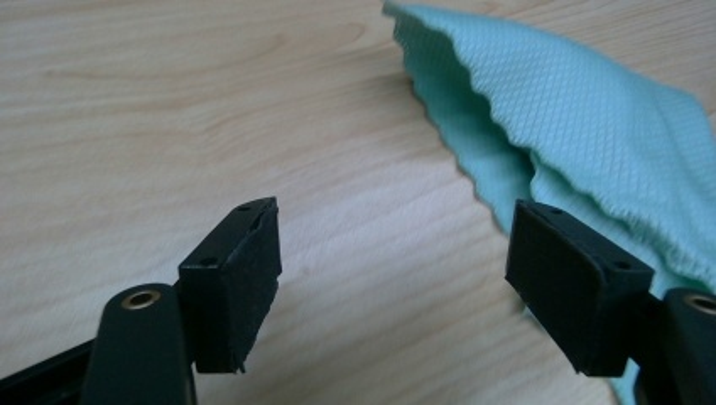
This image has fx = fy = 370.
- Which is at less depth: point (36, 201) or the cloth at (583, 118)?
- Point (36, 201).
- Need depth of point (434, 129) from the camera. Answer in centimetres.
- 16.0 centimetres.
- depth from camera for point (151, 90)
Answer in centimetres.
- 15.1 centimetres.
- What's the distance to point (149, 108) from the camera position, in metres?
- 0.146 metres.
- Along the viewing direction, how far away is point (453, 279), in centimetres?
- 12.7 centimetres.
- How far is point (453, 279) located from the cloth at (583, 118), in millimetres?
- 85 millimetres.
